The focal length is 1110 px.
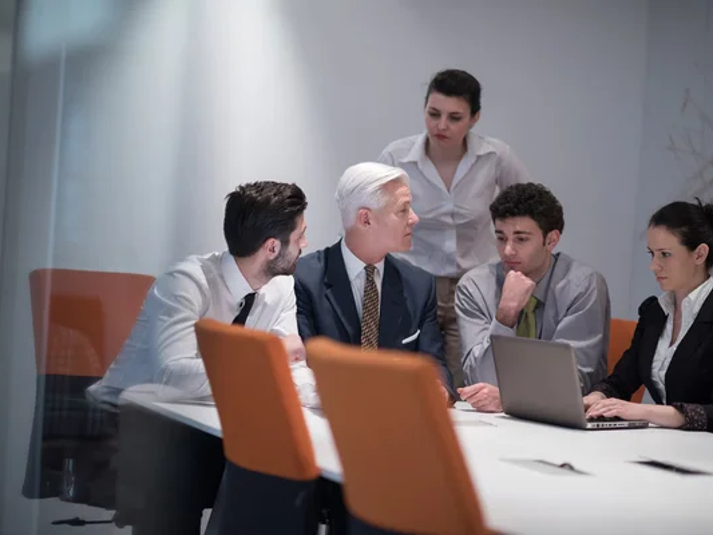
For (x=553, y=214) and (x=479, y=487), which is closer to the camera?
(x=479, y=487)

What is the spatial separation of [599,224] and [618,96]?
80cm

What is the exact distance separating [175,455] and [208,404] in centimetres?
44

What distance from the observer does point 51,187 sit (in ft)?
12.9

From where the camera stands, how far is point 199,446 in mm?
3993

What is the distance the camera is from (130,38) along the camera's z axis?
4058 mm

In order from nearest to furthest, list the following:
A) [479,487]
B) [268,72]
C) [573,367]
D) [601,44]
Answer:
1. [479,487]
2. [573,367]
3. [268,72]
4. [601,44]

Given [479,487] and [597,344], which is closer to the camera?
[479,487]

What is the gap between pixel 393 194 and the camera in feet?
14.3

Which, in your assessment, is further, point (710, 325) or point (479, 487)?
point (710, 325)

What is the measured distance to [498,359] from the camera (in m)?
3.75

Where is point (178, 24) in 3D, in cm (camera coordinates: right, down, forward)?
(-68, -93, 425)

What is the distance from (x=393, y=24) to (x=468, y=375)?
2441mm

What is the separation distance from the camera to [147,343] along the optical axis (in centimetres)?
399

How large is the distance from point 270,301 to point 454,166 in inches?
59.4

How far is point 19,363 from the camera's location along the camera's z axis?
3.92 meters

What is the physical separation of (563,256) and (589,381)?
58 centimetres

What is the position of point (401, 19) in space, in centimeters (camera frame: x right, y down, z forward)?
(25, -138, 617)

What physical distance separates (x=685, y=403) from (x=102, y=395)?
6.84 feet

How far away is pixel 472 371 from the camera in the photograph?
14.5 ft

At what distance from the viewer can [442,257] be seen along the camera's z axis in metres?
5.27

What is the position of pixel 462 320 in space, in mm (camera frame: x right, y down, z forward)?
(435, 218, 4576)

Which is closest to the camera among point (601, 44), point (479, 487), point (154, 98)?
point (479, 487)
